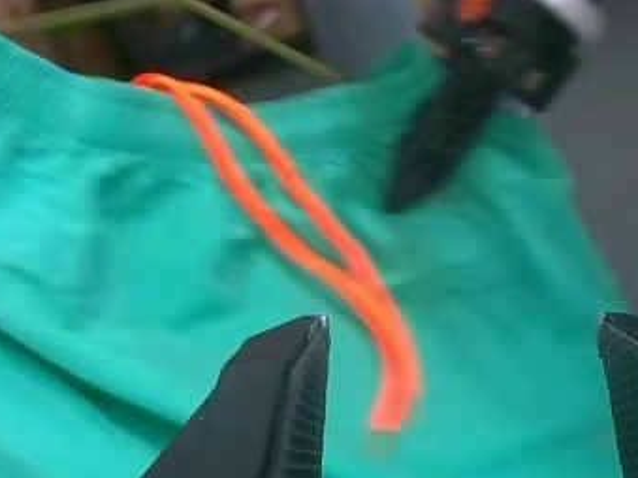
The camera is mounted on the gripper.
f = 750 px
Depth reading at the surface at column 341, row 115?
34.5 centimetres or so.
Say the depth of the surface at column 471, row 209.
The camera is 32.5 centimetres from the surface at column 471, row 209.
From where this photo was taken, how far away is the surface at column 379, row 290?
31.7 centimetres or so.
